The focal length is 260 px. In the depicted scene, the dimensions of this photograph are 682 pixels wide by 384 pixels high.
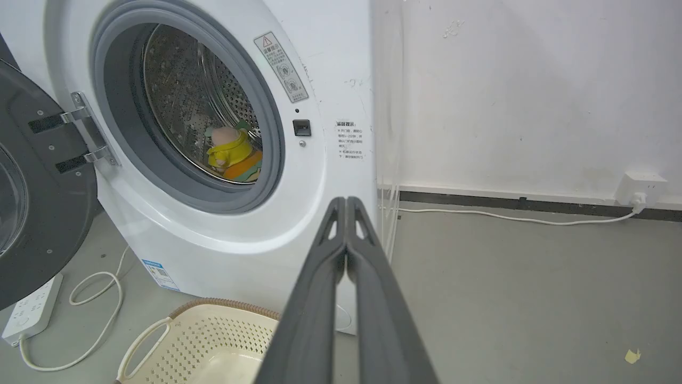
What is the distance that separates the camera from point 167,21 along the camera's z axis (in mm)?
314

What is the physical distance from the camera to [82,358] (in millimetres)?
594

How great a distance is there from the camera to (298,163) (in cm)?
37.5

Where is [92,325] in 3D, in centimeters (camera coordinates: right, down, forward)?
(-66.0, 36.7, 66.8)

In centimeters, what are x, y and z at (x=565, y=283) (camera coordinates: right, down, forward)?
(56.5, 23.6, 62.9)

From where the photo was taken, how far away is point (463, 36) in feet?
2.144

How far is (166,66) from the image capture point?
0.495 meters

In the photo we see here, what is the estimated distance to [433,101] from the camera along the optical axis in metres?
0.757

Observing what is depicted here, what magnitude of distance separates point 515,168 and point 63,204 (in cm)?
109.2

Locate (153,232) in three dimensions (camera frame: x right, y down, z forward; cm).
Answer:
(-40.5, 9.4, 56.1)

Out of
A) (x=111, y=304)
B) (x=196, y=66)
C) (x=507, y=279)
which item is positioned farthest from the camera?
(x=111, y=304)

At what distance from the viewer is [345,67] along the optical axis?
269 millimetres

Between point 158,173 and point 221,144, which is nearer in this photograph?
point 158,173

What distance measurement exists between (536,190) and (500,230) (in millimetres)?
176

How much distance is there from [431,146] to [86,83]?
82.6cm

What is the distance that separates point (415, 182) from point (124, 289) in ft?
3.222

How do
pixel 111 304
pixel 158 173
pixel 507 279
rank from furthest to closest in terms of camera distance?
pixel 111 304 → pixel 507 279 → pixel 158 173

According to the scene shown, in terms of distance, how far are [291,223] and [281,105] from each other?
19.7cm

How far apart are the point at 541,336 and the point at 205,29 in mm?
812

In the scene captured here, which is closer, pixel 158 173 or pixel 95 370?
pixel 158 173

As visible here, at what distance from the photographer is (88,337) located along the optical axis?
0.640 meters

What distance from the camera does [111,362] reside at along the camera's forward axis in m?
0.583

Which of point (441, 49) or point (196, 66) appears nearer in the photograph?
point (196, 66)
